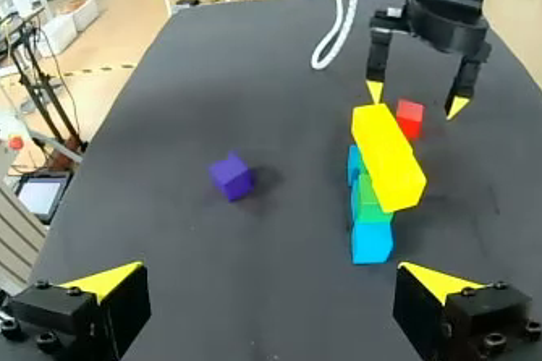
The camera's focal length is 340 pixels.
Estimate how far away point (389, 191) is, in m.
0.24
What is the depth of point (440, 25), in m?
0.24
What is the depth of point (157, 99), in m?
0.48
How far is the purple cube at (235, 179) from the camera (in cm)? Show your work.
Physical span ≈ 4.2 cm
Edges: (222, 160), (245, 195)
Apparent span = √((245 - 222)² + (195 - 160)²) = 42 px
Depth = focal length × physical span / apparent span = 340 × 4.2 / 42 = 34.0 cm
